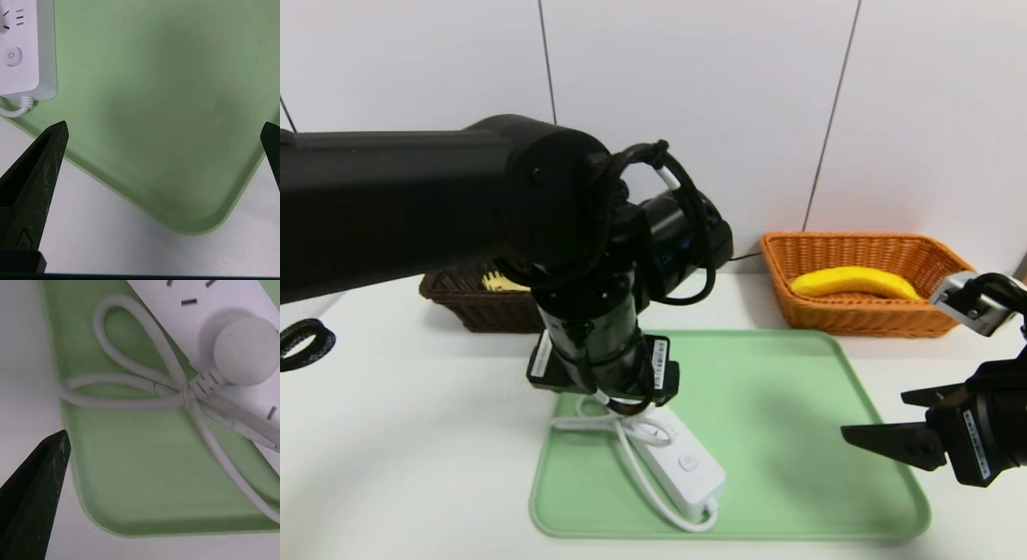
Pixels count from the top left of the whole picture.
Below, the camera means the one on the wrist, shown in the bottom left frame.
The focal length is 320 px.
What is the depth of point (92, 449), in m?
0.214
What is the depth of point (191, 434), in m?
0.208
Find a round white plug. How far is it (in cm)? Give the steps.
Position in the image: (247, 350)
Edges: (245, 317), (249, 385)
Size in pixels = √((249 - 245)² + (385 - 317)²) = 68 px
Actual size ≈ 3.0 cm
Distance = focal length × actual size / size in pixels = 320 × 3.0 / 68 = 14.1 cm
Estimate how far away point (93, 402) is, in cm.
18.7
